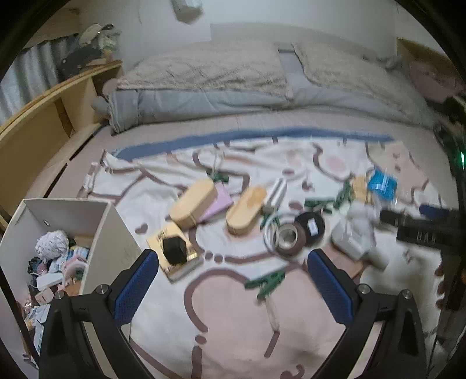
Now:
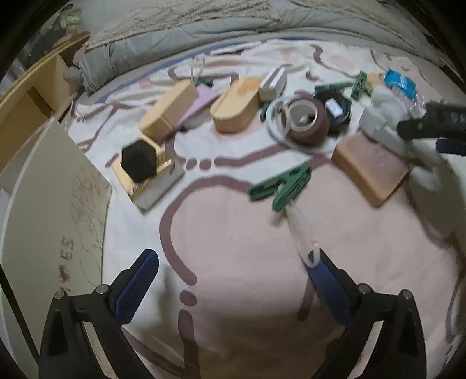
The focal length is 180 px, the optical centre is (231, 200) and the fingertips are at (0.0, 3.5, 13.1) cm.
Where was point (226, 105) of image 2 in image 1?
[237, 215]
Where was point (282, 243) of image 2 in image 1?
[261, 315]
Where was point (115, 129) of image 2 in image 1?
[143, 197]
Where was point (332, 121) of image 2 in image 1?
[309, 237]
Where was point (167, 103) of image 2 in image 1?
[194, 204]
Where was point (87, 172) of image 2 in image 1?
[129, 243]
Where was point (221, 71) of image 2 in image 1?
[236, 168]
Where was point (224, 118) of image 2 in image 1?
[235, 227]
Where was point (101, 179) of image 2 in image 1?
[136, 247]
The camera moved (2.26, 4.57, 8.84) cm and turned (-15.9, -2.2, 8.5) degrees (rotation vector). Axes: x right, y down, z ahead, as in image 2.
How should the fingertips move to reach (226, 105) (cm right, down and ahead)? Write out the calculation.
In image 1: (237, 215)
Lens distortion: too large to triangulate
Depth by eye ≈ 16.9 cm
Right of the camera ≈ -0.5 cm
Down from the camera ≈ -9.9 cm
From the fingertips = (right, down, depth) − fingertips = (-0.5, -9.9, 16.9) − (0.0, 3.5, 13.1) = (-0.5, -13.4, 3.8) cm
If I closed now, would that point be between the fingertips? no
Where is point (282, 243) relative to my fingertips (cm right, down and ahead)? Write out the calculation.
In image 1: (261, 315)
Lens distortion: too large to triangulate
Depth by eye ≈ 11.6 cm
Right of the camera ≈ 3.5 cm
Down from the camera ≈ 2.9 cm
From the fingertips = (right, down, depth) − fingertips = (3.5, 2.9, 11.6) − (0.0, 3.5, 13.1) = (3.5, -0.6, -1.5) cm
If I closed now, would that point be between the fingertips? maybe
